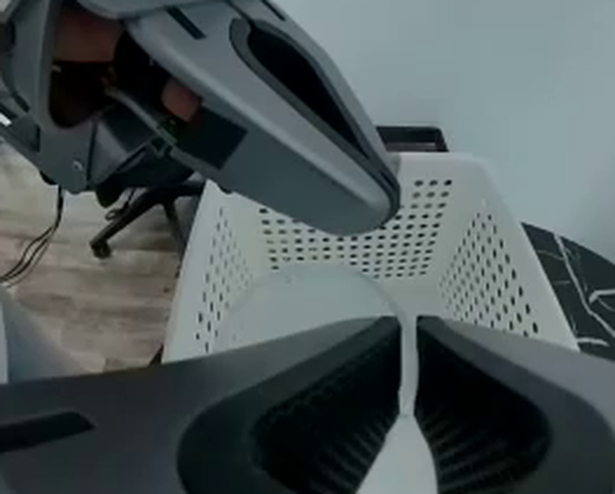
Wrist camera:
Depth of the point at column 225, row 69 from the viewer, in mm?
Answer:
101mm
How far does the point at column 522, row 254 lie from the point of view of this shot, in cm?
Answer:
24.3cm
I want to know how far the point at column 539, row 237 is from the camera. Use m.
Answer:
0.489m
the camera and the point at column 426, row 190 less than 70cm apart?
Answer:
yes
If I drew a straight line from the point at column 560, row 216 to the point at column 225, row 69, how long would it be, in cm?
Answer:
73.8cm
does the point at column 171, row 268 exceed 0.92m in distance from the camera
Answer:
yes
